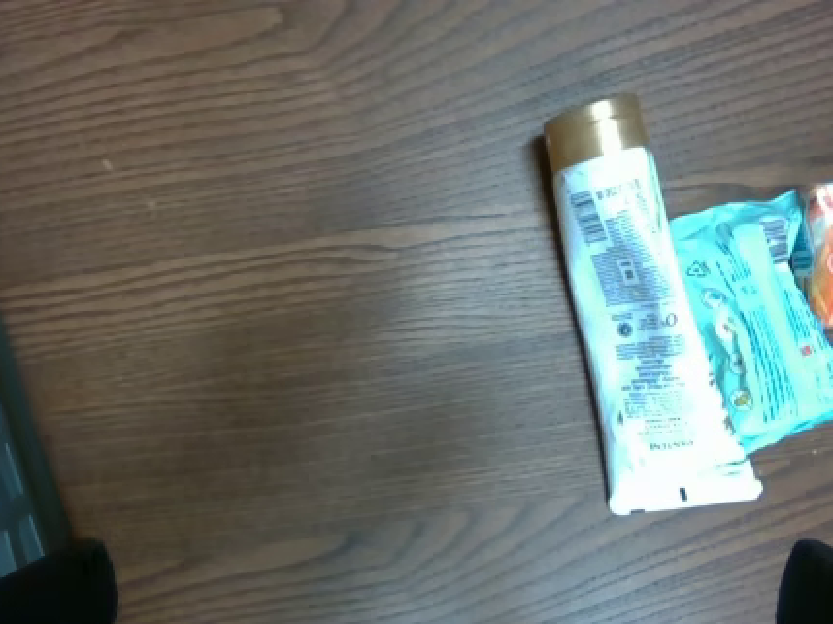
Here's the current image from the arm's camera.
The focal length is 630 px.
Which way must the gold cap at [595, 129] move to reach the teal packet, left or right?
Right.
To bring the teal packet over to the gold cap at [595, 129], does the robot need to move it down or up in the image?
Up.
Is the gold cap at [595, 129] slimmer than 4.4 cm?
Yes.
